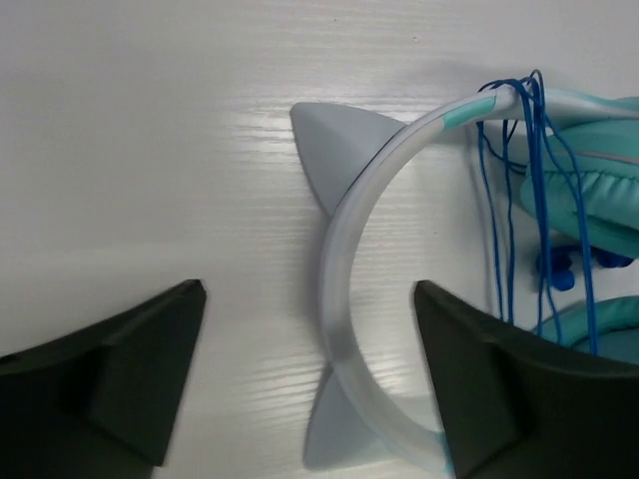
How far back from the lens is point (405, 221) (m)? 0.195 m
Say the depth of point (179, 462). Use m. 0.176 m
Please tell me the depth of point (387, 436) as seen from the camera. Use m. 0.185 m
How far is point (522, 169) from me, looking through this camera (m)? 0.205 m
